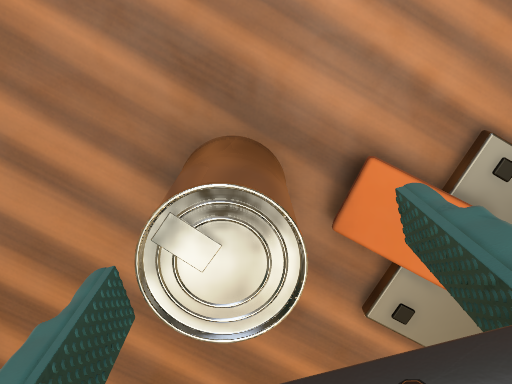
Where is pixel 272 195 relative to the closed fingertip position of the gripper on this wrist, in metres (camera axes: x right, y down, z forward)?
(0.005, -0.023, 0.002)

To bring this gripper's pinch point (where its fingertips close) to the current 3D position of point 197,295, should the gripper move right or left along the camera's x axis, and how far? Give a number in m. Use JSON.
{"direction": "left", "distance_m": 0.025}

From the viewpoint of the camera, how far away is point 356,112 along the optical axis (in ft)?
0.942

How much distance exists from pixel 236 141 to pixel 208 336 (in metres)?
0.119

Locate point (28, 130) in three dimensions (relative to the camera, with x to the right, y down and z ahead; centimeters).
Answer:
(-13.9, -3.8, 28.8)

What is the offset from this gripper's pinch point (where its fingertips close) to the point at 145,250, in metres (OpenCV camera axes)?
(-0.045, -0.001, 0.001)

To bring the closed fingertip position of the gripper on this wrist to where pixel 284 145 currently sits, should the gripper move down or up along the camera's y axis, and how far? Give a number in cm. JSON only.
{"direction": "up", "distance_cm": 5.3}

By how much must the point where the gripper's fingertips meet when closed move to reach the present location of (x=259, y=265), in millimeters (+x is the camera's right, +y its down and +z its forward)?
(0, 5, 3)

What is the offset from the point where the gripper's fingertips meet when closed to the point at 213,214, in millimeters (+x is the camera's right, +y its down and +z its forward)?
(-18, -16, -3)

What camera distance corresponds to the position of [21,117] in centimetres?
28.6

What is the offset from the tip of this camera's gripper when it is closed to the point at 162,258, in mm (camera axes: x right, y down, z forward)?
(-39, 2, 2)

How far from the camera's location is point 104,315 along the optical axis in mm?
163

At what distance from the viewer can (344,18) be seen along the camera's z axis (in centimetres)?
27.3

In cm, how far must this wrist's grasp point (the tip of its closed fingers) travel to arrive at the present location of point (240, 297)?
2.1

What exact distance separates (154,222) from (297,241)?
56 millimetres

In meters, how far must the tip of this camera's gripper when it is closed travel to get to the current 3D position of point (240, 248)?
0.008

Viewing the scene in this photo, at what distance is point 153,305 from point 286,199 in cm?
7.1

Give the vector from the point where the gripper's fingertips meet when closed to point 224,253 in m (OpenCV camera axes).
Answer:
(-0.014, 0.000, 0.002)

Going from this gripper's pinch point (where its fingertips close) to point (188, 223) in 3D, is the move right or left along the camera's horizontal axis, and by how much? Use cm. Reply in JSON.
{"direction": "left", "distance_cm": 2.8}

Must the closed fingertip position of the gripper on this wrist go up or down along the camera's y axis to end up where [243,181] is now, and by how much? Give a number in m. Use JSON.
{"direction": "up", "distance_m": 0.029}
